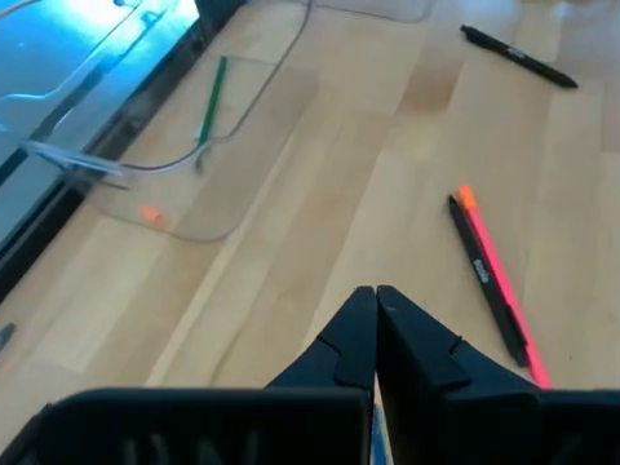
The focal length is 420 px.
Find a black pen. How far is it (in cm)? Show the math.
Pixel: (487, 43)
Endpoints: (461, 29), (577, 87)
Span in pixels = sqrt((577 - 461)^2 + (87 - 29)^2) = 130 px
Physical span: about 14.1 cm
Depth = focal length * physical span / span in pixels = 420 * 14.1 / 130 = 45.6 cm
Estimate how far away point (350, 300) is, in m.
0.096
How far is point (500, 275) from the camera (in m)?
0.313
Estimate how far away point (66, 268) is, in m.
0.343
